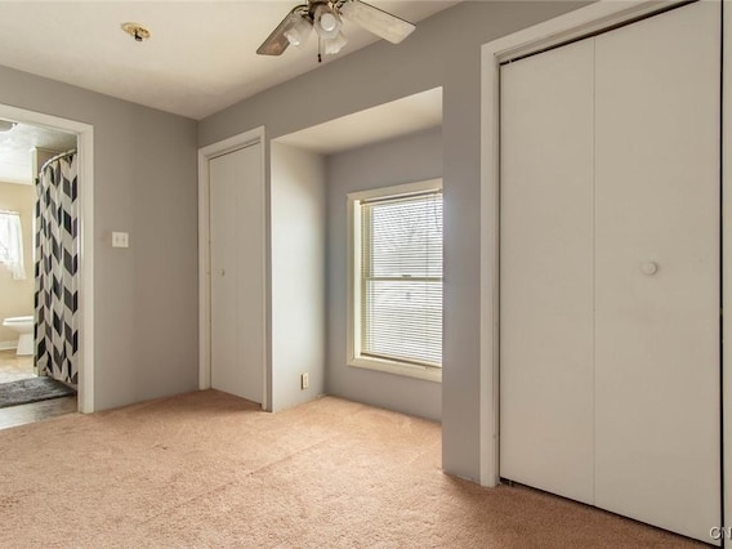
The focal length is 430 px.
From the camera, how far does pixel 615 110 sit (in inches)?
74.5

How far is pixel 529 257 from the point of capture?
6.97ft

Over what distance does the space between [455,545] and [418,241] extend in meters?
2.06

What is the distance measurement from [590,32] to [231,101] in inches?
104

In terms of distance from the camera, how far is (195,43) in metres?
2.57

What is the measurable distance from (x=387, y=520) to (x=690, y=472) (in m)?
1.23

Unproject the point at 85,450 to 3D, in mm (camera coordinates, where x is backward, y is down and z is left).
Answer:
(-2547, 1070, 1706)

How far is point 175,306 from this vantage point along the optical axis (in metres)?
3.76

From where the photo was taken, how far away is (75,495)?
80.3 inches

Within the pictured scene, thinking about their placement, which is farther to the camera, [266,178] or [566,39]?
[266,178]

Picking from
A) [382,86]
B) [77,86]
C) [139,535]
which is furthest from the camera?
[77,86]

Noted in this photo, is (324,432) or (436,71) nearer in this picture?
(436,71)

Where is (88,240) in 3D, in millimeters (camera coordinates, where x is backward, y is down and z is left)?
(-3214, -262, 2133)

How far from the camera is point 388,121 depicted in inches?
114

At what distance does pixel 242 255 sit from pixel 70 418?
68.9 inches

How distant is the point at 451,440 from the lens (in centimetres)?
230

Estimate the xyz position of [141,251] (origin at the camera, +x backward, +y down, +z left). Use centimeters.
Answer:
(-353, -19, 189)

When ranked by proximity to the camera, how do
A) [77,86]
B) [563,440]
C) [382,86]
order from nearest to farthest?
[563,440] < [382,86] < [77,86]

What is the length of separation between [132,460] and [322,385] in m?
1.65

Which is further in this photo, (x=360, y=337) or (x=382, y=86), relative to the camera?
(x=360, y=337)

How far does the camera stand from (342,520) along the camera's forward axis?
1881 mm

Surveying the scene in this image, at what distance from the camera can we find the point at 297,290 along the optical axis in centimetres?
349

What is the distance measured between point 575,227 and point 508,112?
66 centimetres
